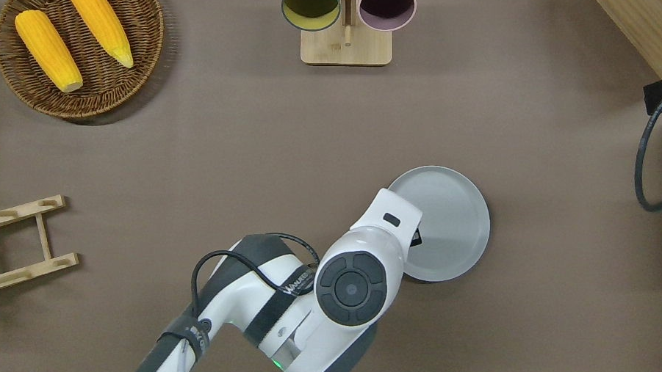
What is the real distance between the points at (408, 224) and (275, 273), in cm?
17.8
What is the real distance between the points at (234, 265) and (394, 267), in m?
0.168
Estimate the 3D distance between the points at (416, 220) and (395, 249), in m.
0.054
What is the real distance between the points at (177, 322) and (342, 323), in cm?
15.4
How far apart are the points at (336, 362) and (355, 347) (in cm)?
2.4
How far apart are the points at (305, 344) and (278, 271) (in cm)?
7.8
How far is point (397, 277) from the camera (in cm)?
52.7
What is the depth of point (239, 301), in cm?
52.3
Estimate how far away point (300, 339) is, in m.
0.512
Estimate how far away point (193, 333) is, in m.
0.469
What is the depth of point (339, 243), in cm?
52.7
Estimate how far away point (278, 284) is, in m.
0.536
